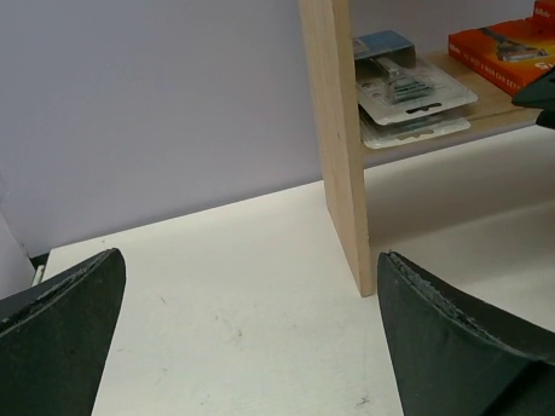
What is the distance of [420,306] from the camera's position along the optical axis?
108 millimetres

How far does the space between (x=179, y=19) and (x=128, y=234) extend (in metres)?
0.353

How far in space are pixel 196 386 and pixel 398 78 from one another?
1.312 feet

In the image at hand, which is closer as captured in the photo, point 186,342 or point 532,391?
point 532,391

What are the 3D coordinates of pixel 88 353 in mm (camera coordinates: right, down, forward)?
(-48, 37, 119)

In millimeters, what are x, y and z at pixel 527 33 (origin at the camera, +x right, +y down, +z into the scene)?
(297, -207, 563)

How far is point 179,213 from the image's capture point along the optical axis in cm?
80.4

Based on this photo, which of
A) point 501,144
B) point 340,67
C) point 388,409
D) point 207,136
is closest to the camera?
point 340,67

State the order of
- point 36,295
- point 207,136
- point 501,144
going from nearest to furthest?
1. point 36,295
2. point 207,136
3. point 501,144

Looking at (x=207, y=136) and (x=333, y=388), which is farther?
(x=207, y=136)

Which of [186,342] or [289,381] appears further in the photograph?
[186,342]

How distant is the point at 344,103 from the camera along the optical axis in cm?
44.0

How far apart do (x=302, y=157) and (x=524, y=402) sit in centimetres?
73.3

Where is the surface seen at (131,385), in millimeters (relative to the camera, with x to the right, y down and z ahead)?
(-169, 204, 545)

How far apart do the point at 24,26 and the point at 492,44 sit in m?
0.581

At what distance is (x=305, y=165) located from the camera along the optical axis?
79.8 centimetres

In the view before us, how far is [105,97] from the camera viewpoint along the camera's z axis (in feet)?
2.203

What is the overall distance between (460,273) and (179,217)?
1.474 ft

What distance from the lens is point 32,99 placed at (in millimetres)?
653

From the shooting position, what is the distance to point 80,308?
113mm

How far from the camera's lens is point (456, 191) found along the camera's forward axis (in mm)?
725

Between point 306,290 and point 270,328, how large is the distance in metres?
0.072

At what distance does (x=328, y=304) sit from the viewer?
0.592 meters
